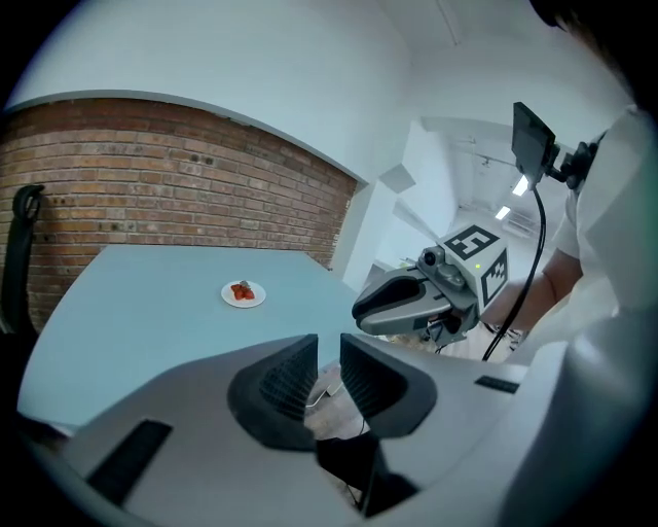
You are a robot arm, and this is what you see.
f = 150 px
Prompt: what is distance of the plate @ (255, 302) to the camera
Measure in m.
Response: Close to 0.476 meters.

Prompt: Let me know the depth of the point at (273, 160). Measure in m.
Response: Close to 0.764 meters.

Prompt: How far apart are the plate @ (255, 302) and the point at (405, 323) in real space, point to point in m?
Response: Close to 0.475 meters.

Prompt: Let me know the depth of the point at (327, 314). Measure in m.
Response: The camera is 0.558 meters from the point at (327, 314).

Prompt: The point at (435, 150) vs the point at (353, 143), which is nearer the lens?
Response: The point at (353, 143).

